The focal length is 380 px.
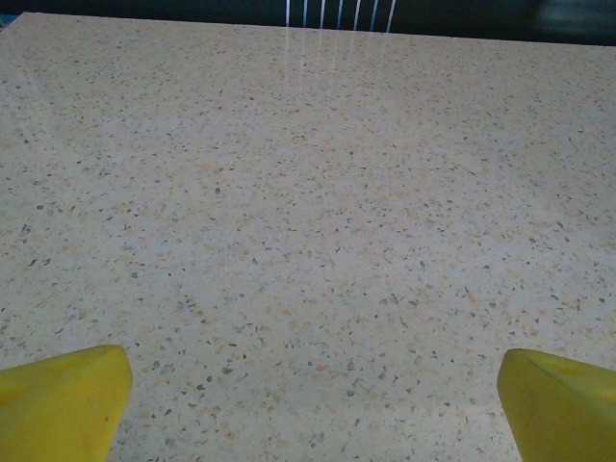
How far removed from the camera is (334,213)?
0.223 meters

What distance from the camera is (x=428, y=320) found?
0.181 m

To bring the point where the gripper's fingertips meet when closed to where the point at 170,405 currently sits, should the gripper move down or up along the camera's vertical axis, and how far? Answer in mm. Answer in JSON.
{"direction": "down", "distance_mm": 36}

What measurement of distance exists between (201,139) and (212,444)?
0.191 m

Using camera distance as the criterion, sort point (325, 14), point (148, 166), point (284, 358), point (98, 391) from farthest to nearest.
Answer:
1. point (325, 14)
2. point (148, 166)
3. point (284, 358)
4. point (98, 391)

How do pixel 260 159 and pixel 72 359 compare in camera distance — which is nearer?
pixel 72 359

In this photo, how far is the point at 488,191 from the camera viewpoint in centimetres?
24.5

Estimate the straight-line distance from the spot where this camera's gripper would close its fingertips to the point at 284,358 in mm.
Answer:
76

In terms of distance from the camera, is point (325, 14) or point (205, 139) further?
point (325, 14)

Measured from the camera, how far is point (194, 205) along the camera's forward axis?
22.0 cm

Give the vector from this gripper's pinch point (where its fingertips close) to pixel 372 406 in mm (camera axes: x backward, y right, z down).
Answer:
(-61, 25, 39)

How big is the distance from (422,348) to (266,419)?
76mm

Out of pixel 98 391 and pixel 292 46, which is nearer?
pixel 98 391

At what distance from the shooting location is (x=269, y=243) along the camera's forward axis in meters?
0.206

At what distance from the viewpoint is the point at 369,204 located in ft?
0.754

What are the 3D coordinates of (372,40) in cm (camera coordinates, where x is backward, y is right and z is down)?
(-38.1, 6.6, -19.4)

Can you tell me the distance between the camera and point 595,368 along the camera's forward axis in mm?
78

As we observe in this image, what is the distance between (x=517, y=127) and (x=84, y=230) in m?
0.315

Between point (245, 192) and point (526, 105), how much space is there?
25.7 centimetres

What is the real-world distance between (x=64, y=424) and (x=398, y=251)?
0.170 meters

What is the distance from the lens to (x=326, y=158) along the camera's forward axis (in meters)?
0.255

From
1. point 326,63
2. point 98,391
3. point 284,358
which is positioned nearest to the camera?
point 98,391

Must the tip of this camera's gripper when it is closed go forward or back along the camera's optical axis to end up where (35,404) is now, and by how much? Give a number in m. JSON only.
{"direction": "back", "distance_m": 0.029}

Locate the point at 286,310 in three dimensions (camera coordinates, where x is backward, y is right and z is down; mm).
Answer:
(-180, -10, 38)

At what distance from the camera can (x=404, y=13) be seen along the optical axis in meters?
0.398

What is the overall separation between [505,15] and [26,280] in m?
0.488

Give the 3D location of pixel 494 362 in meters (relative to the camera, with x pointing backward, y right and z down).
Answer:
(-0.170, 0.085, 0.060)
